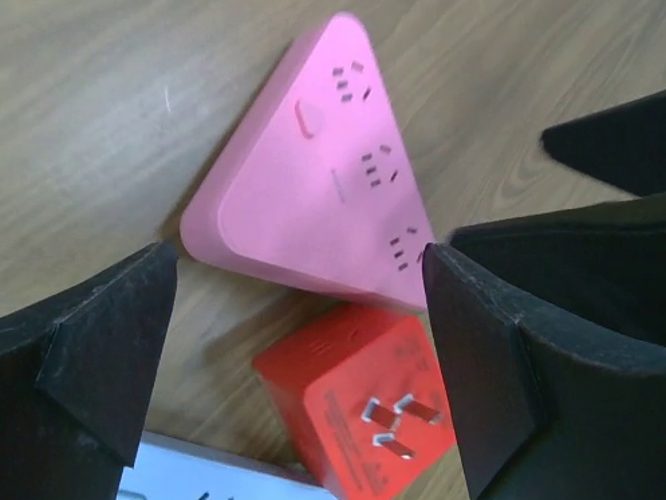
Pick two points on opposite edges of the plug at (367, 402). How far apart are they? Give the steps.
True span ≈ 7.7 cm
Endpoints: (321, 318), (411, 480)
Span in pixels = √((411 - 321)² + (480 - 318)²) = 185 px
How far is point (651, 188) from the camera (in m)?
0.211
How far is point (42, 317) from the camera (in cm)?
9.2
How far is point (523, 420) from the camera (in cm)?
7.8
